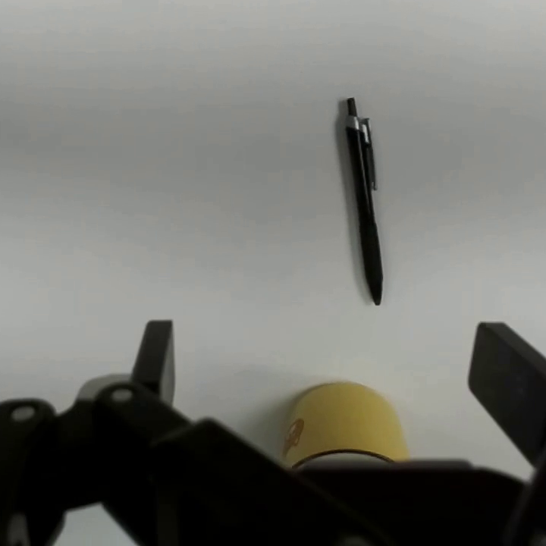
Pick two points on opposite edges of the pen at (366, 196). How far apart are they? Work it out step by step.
True size ≈ 13.3 cm
Endpoints: (353, 99), (380, 299)
Apparent size = √((380 - 353)² + (299 - 99)²) = 202 px
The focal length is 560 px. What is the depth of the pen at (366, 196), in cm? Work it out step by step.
Depth = focal length · true size / apparent size = 560 · 13.3 / 202 = 36.9 cm
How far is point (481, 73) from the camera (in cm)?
32.3
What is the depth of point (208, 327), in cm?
41.3
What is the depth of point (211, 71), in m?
0.343
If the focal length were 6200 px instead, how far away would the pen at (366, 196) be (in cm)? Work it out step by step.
Depth = focal length · true size / apparent size = 6200 · 13.3 / 202 = 408.2 cm
